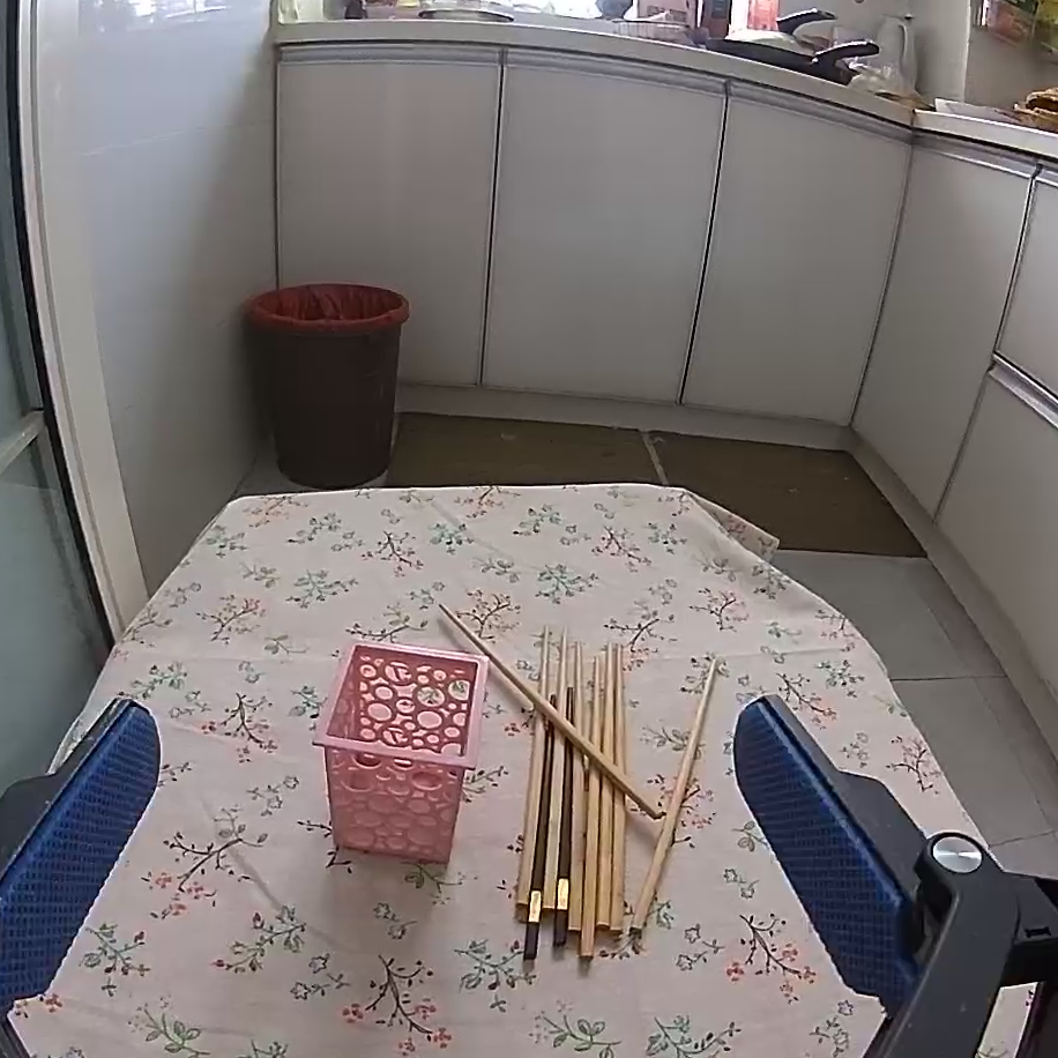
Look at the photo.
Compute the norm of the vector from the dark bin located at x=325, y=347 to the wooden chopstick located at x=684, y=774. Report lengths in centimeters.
83.1

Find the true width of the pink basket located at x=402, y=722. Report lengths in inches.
2.9

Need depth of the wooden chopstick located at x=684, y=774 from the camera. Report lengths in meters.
0.420

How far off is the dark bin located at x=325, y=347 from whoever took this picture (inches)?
41.4

